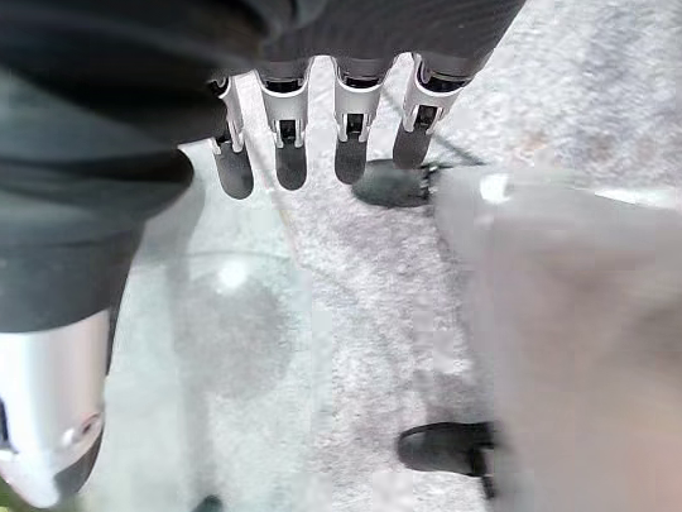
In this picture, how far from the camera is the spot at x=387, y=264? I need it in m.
0.637 meters
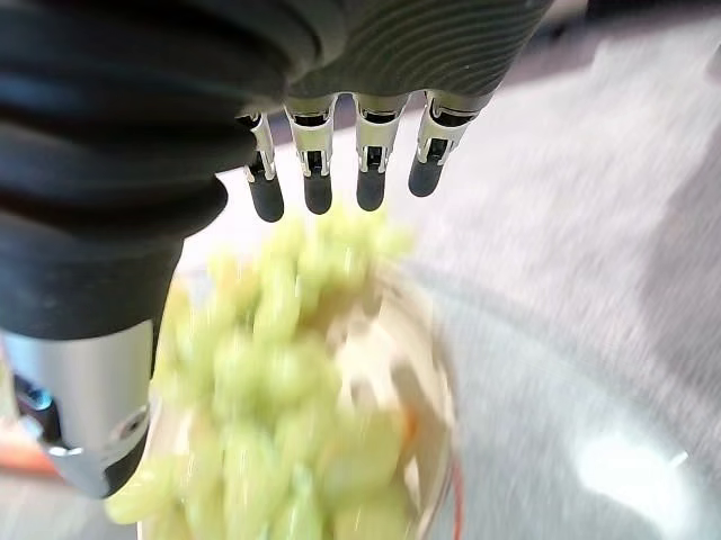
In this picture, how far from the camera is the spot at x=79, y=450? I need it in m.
0.080 meters
